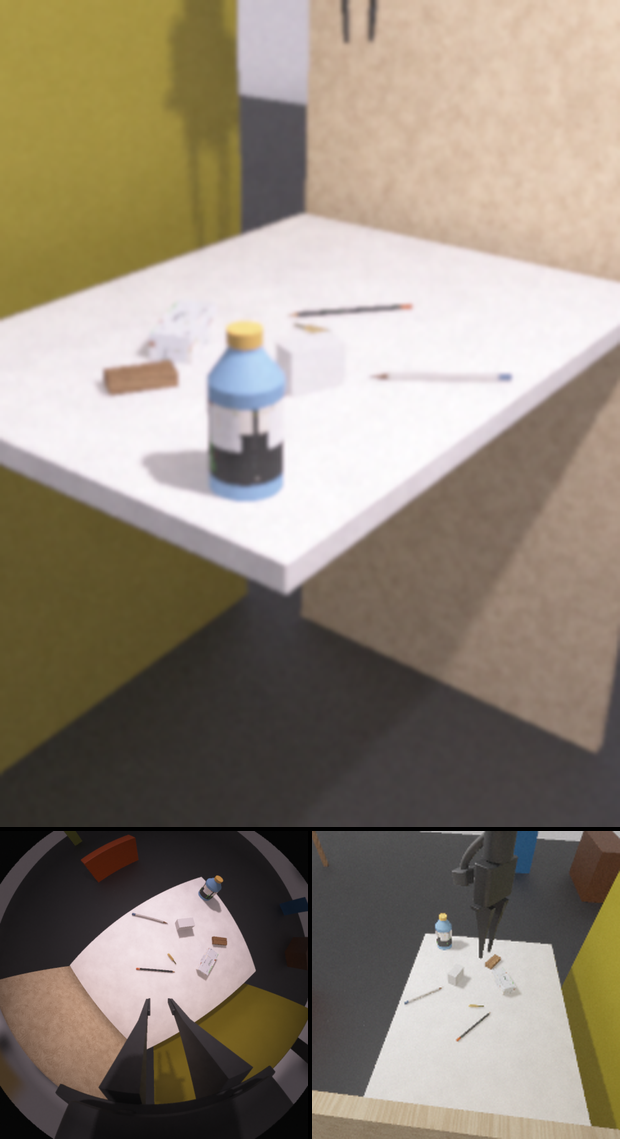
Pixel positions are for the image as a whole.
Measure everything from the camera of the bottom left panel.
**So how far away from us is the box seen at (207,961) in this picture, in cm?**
39.3 cm

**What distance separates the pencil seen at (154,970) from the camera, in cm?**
42.4 cm

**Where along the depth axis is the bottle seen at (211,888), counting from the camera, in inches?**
10.8 in

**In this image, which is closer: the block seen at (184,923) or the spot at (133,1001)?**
the block seen at (184,923)

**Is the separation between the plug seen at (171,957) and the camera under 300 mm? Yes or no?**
no

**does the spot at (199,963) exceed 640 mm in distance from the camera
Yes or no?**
no

